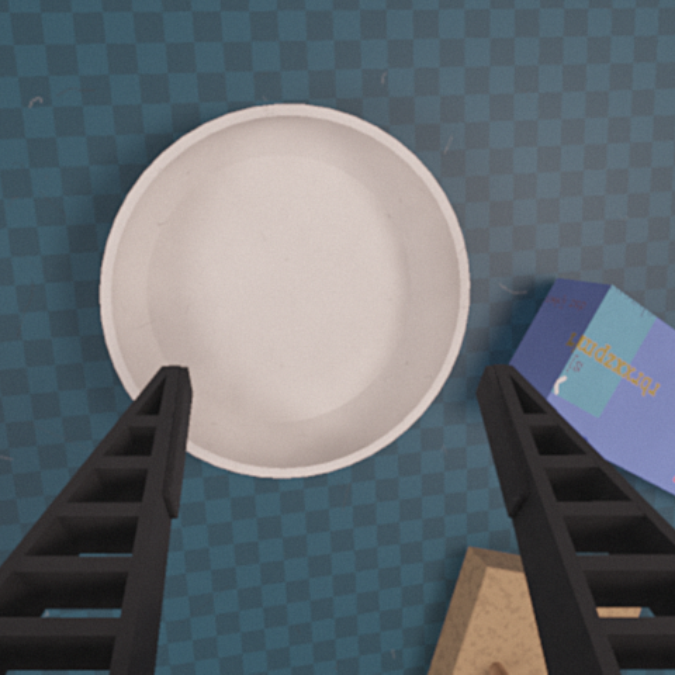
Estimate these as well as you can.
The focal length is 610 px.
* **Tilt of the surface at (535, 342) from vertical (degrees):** 0
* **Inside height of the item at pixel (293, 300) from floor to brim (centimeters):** 2.2
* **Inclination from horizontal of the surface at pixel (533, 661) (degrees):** 0
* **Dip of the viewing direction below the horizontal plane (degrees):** 73
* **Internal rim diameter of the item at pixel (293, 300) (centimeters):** 11.4
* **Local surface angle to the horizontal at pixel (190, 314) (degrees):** 0
